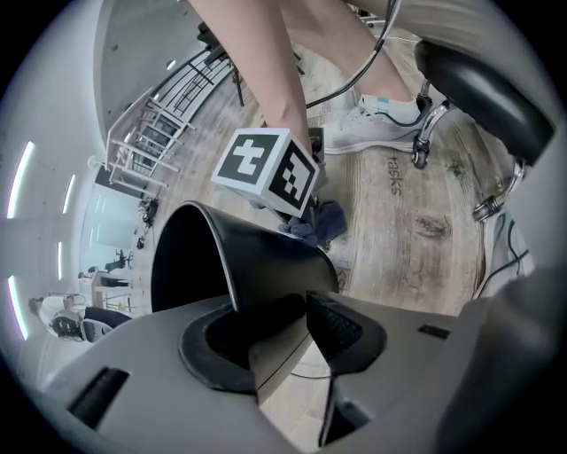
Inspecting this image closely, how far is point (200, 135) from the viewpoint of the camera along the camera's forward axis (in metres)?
1.041

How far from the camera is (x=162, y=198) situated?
125.4 centimetres

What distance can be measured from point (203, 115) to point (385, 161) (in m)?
2.220

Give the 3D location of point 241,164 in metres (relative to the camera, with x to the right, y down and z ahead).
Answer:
(-0.037, -0.053, 0.105)

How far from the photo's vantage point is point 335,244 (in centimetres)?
27.6

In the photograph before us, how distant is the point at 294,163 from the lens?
0.112m

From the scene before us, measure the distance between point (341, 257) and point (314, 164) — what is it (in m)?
0.204

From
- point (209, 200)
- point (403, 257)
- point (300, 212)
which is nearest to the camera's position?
point (300, 212)

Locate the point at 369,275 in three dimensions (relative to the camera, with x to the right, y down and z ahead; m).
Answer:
(0.167, 0.095, 0.228)

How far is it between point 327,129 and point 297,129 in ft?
0.727

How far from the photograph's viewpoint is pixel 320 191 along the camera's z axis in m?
0.320

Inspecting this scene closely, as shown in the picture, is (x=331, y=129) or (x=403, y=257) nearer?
(x=403, y=257)

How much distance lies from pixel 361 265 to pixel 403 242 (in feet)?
0.311

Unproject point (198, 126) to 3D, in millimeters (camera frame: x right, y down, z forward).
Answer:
(-1043, -1226, 1238)

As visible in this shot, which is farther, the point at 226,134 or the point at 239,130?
the point at 226,134

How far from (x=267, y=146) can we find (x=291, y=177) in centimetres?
3.4

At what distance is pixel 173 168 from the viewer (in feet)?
3.689

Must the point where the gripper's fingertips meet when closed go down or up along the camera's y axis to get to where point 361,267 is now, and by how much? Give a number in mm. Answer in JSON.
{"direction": "down", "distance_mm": 27}

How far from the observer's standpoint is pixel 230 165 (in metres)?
0.109

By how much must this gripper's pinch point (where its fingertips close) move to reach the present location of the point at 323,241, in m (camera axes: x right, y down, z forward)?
(0.068, -0.025, 0.141)

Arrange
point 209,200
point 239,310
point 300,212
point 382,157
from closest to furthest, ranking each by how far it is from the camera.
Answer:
point 239,310
point 300,212
point 382,157
point 209,200

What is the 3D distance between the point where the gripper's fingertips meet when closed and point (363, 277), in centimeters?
19.8

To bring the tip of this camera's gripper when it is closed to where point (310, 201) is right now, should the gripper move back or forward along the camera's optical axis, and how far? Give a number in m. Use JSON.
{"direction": "forward", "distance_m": 0.075}

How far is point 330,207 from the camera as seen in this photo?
0.803 ft

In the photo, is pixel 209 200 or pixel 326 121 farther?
pixel 209 200

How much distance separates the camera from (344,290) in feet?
0.803

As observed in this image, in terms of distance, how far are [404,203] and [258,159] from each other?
293 mm
